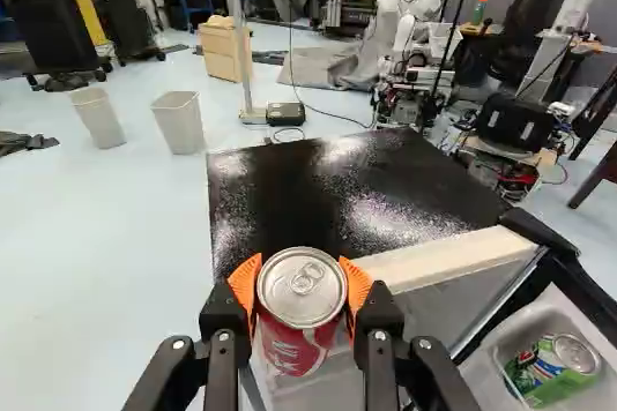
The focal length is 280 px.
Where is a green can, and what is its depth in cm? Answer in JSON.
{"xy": [559, 366], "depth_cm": 32.1}
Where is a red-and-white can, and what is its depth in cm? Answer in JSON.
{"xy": [302, 283], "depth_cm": 17.2}
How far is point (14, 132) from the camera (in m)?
2.440
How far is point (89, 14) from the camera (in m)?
3.775
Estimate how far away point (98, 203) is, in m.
1.702
